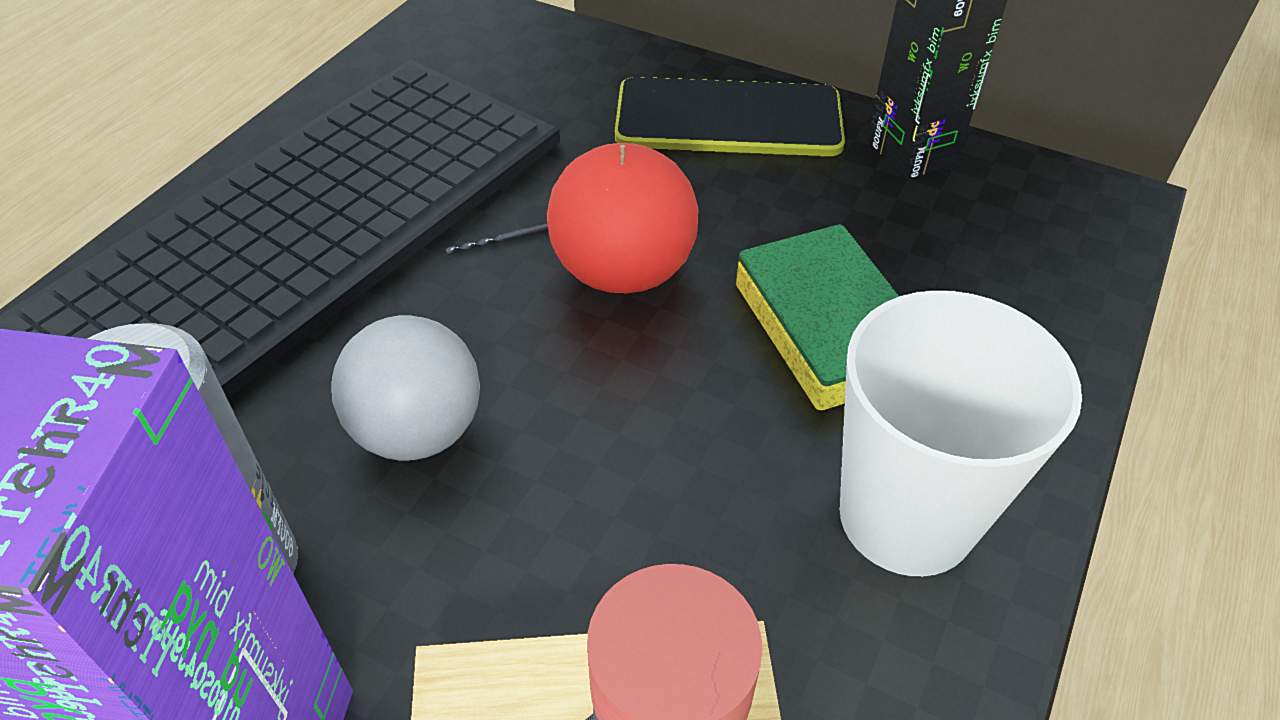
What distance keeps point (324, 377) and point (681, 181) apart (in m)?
0.21

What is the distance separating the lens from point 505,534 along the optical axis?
451mm

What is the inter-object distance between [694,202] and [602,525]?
0.18 m

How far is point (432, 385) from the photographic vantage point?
43.5 centimetres

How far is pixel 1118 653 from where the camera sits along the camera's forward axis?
1084 millimetres

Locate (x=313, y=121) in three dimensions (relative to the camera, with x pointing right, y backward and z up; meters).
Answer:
(-0.205, -0.629, 0.150)

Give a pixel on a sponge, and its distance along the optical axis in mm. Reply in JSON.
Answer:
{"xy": [813, 303], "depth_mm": 511}

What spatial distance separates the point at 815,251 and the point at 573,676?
0.893ft

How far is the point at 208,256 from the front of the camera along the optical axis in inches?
21.40

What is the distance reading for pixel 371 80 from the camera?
0.68 meters

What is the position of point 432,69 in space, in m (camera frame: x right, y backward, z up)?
(-0.144, -0.693, 0.201)

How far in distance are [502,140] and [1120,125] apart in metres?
0.53

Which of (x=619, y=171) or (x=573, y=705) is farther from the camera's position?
(x=619, y=171)

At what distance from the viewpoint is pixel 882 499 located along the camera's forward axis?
1.306ft

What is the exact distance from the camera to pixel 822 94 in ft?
2.17

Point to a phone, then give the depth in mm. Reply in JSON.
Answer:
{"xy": [730, 116], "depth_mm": 645}

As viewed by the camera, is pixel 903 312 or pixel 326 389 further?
pixel 326 389

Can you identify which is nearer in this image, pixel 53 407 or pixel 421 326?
pixel 53 407

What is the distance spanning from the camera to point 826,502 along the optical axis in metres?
0.46
